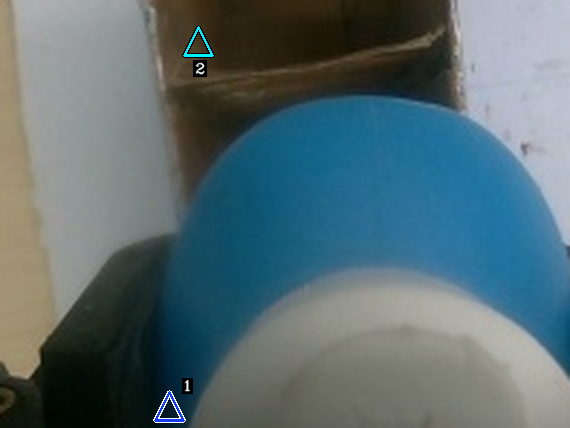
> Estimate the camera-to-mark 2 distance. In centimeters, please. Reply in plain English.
The depth of mark 2 is 26.0cm.
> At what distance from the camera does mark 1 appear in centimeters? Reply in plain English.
The z-distance from the camera to mark 1 is 8.3cm.
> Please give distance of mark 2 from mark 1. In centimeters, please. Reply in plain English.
The real-world distance between mark 2 and mark 1 is approximately 20.2cm.
